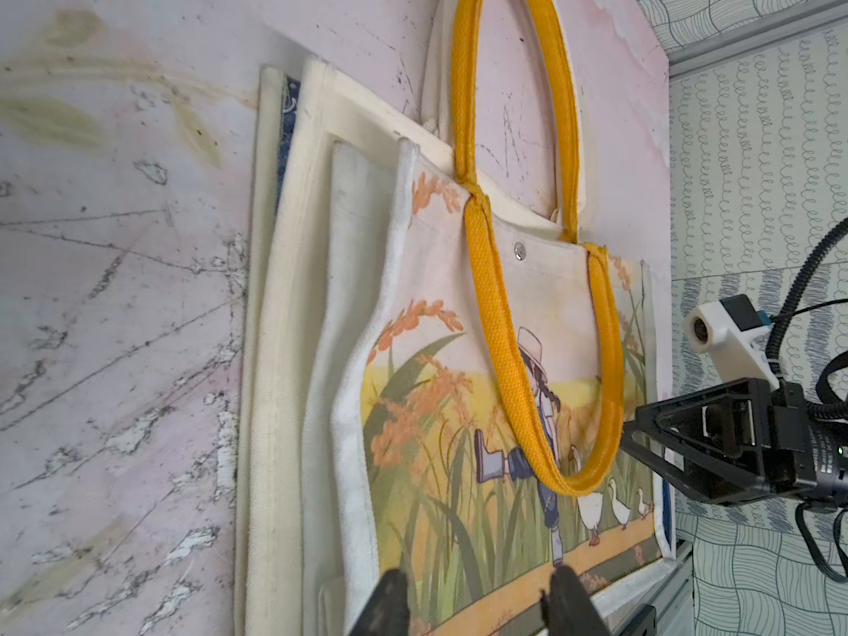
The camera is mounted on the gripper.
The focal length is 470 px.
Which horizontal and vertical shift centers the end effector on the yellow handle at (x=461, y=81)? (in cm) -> left by 1 / up by 8
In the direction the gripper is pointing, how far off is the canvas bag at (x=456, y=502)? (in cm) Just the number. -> 11
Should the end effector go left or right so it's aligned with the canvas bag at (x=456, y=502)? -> left
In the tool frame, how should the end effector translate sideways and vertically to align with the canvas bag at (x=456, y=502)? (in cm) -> left by 1 / down by 9
